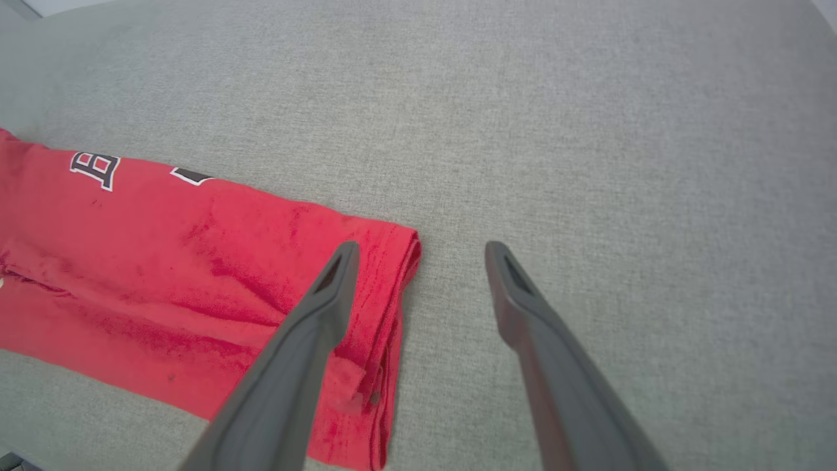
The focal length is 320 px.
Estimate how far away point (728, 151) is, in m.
0.182
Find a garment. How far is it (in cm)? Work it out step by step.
Location: (164, 275)
Edges: (165, 402), (222, 180)
Apparent size = √((222 - 165)² + (402 - 180)²) = 229 px
Real size ≈ 13.2 cm
Depth = focal length · real size / apparent size = 320 · 13.2 / 229 = 18.4 cm
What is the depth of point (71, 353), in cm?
18.7
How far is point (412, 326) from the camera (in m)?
0.171
